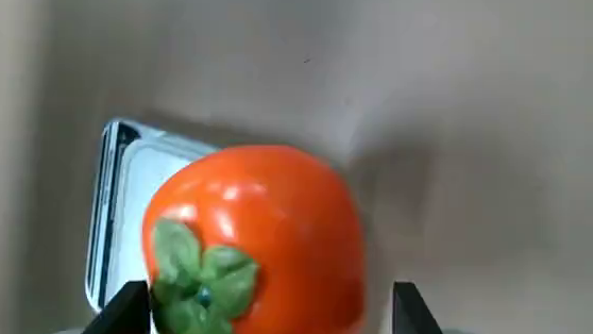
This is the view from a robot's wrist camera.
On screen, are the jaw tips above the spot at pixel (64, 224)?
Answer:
No
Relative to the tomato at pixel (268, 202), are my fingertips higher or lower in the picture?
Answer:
Lower
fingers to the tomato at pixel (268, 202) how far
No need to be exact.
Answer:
Approximately 0.04 m
